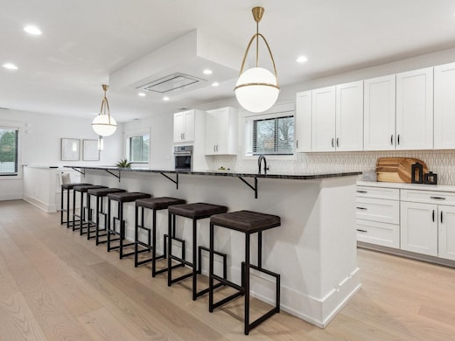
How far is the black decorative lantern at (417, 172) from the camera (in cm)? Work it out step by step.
Edge pixels: (417, 162), (417, 183)
Actual size ≈ 27.7 cm
Size in pixels = 183 - 162 = 21 px
Focal length ≈ 270 px
Distance from the camera = focal length × actual size / size in pixels = 270 × 27.7 / 21 = 356.1 cm
